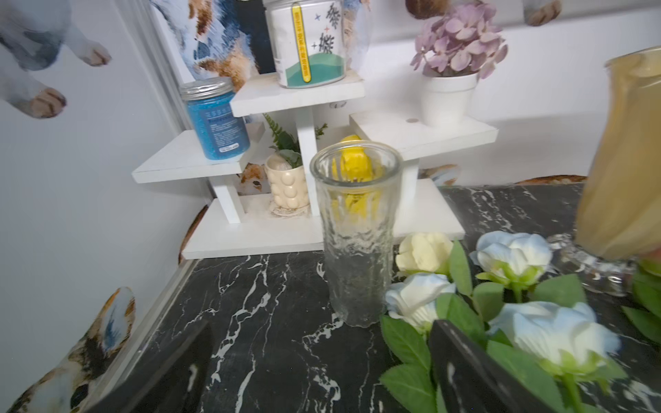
**If you sort the jar at (207, 95) and the white-blue rose at (411, 296) by x ascending, which is at index 0, the white-blue rose at (411, 296) or the jar at (207, 95)?**
the jar

**To grab the jar at (207, 95), should the gripper move toward the right or left side of the image?**
left

**Turn the image a quarter turn anticlockwise: which of the jar at (207, 95) or the white-blue rose at (411, 296) is then nearer the right-hand edge?**
the white-blue rose

